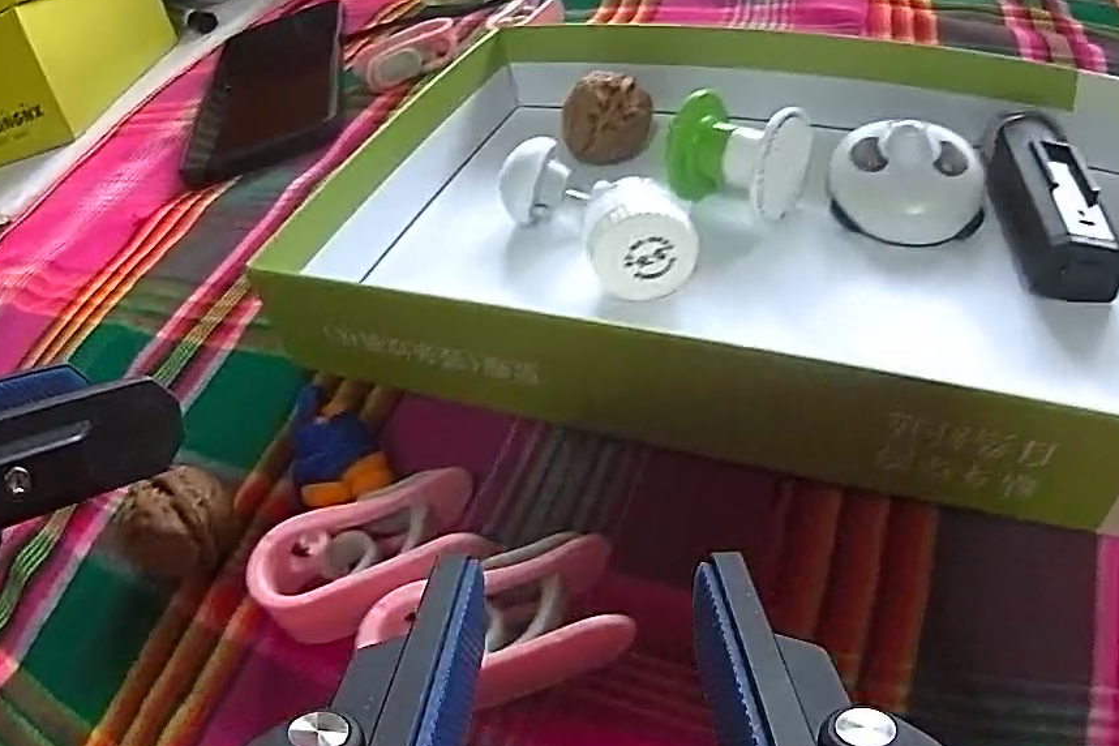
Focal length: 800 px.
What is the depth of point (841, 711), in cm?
8.1
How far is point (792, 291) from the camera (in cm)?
20.0
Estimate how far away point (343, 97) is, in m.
0.326
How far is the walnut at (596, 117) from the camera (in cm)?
25.5
